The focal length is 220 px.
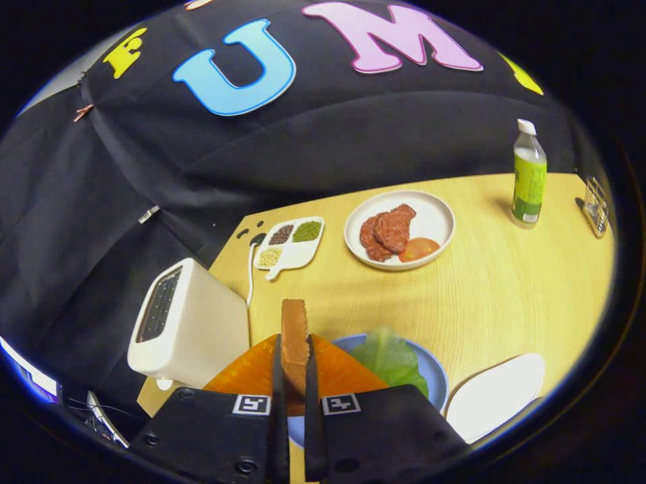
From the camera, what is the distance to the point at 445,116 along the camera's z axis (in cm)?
37.9

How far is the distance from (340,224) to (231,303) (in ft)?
0.98

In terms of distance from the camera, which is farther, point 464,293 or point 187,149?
point 187,149

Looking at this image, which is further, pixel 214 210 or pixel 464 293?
pixel 214 210

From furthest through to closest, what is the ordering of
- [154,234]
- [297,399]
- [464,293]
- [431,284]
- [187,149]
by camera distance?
[154,234]
[187,149]
[431,284]
[464,293]
[297,399]

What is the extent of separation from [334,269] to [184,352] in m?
0.29

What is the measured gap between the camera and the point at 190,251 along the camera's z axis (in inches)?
33.93

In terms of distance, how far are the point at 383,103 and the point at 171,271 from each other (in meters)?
0.58

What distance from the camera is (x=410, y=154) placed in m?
0.48

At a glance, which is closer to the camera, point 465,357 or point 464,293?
point 465,357

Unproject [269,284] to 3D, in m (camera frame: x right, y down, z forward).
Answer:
(-0.108, 0.100, 0.434)

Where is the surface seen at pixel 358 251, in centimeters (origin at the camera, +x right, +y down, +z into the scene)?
(6.3, 1.9, 39.0)

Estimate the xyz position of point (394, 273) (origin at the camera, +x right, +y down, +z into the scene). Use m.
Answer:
(0.117, 0.056, 0.341)

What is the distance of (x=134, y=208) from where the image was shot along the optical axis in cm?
65.1

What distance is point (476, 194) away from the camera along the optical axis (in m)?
0.39

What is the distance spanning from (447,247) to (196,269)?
404 millimetres

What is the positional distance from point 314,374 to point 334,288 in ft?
0.91

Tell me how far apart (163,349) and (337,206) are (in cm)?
50.8

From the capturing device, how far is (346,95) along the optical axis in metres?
0.40

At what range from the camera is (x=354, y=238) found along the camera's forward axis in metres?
0.42

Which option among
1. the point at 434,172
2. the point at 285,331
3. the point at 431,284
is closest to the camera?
the point at 285,331

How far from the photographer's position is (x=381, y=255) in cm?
35.5

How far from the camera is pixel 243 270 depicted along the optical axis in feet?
1.66
